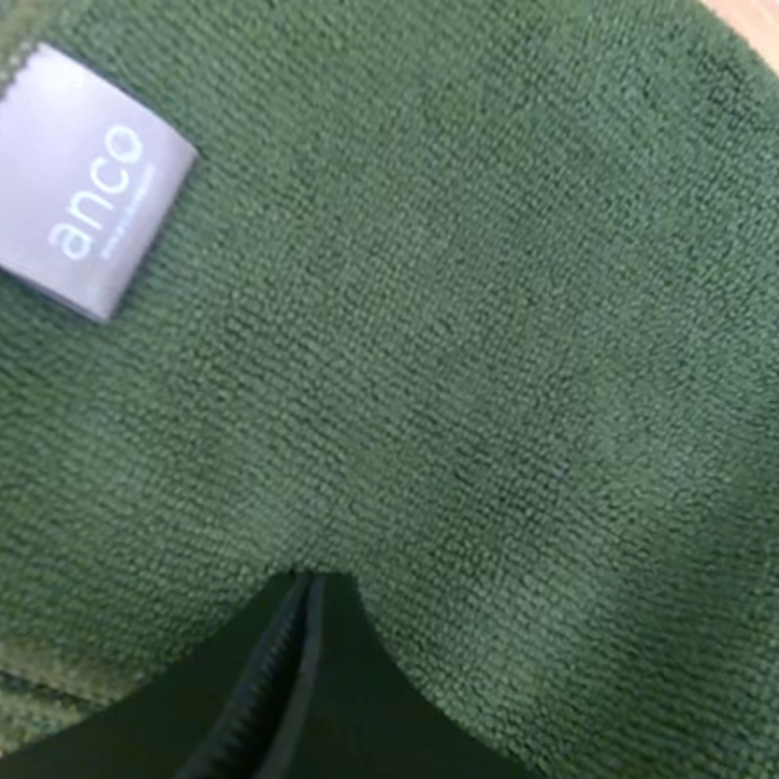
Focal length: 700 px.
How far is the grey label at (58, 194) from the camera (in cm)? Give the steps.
Physical span ~ 3.2 cm
Opposite edges: (14, 273), (119, 89)
Span in the image = sqrt((119 - 14)**2 + (273 - 89)**2) = 212 px
Depth = focal length * physical span / span in the image = 700 * 3.2 / 212 = 10.6 cm
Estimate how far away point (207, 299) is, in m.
0.11
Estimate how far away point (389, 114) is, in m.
0.13
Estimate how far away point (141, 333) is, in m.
0.11
